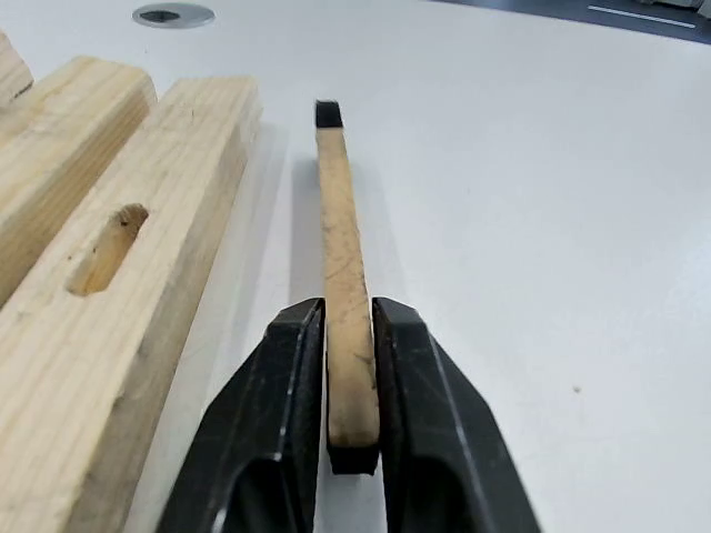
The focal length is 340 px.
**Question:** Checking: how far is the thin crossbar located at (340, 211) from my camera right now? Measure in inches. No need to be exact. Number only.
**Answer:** 5

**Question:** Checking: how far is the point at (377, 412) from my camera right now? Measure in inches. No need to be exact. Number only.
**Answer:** 3

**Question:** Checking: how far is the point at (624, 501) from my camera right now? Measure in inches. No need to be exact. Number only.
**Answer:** 3

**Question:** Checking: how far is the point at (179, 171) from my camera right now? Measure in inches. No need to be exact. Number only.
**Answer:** 4

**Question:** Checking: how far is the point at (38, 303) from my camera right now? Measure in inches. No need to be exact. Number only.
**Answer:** 3

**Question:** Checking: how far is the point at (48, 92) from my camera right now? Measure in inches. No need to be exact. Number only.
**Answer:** 5

